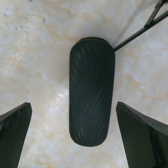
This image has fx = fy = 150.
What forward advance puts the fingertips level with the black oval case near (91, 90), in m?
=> Approximately 0.046 meters.
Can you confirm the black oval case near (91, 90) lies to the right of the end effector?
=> Yes.
